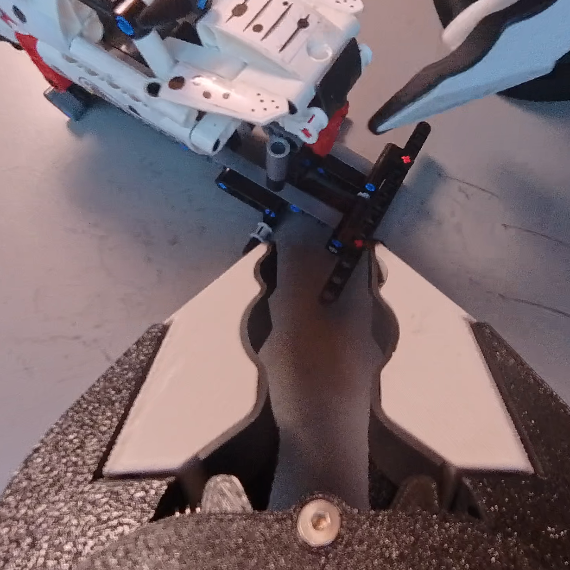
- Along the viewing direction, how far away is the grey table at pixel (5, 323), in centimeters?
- 16.7 centimeters.
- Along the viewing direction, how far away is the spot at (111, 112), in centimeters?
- 19.9 centimeters.
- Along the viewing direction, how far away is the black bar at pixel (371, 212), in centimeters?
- 16.3 centimeters.
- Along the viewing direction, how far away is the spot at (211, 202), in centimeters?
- 18.2 centimeters.
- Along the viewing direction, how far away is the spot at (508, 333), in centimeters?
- 15.7 centimeters.
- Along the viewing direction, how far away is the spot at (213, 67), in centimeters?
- 11.7 centimeters.
